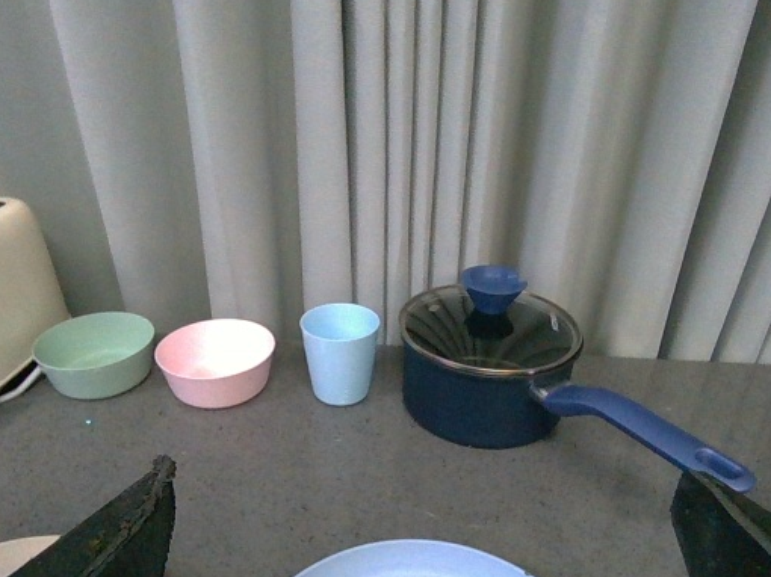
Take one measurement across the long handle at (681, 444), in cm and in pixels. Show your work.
True size ≈ 15.5 cm
Edges: (553, 389), (753, 476)
Size in pixels = √((753 − 553)² + (476 − 389)²) = 218 px
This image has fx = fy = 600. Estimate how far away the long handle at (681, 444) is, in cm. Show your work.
Distance = focal length × true size ÷ size in pixels = 600 × 15.5 ÷ 218 = 42.7 cm
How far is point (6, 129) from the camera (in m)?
0.605
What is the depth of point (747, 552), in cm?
8.2
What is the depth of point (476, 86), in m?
0.549
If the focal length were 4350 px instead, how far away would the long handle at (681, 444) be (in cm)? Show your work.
Distance = focal length × true size ÷ size in pixels = 4350 × 15.5 ÷ 218 = 309.3 cm
